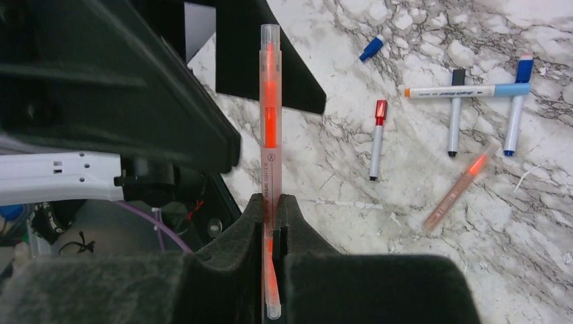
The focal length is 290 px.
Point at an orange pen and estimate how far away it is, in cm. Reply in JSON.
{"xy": [438, 214], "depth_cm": 32.2}
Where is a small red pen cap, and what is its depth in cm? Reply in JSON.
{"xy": [380, 102], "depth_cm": 37.5}
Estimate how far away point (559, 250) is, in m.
0.275
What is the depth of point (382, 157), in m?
0.373
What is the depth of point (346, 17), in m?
0.442
